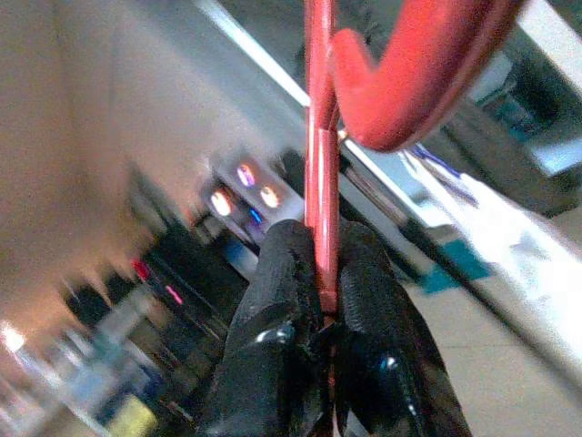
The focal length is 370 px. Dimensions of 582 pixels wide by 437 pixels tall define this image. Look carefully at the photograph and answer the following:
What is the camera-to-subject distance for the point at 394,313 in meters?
0.062

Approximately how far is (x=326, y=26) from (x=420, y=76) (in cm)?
4.3

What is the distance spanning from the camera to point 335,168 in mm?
82

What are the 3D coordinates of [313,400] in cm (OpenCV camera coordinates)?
(0.3, 3.1, 6.0)

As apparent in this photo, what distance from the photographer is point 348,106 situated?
0.202 ft

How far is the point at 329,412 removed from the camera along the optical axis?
0.205 feet

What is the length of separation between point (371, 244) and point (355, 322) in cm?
2.3

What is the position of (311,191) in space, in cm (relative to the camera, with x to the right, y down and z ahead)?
(0.4, -0.5, 8.3)

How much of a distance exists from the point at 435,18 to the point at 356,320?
0.047 meters

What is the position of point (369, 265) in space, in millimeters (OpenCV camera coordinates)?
(15, 10, 73)

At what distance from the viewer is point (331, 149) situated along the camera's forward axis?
8.2 cm

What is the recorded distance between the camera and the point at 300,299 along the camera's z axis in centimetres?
6.3

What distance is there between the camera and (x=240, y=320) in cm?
6.4

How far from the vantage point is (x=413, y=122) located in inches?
2.09

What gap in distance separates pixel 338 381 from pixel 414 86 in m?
0.049

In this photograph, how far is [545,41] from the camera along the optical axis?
0.849 meters
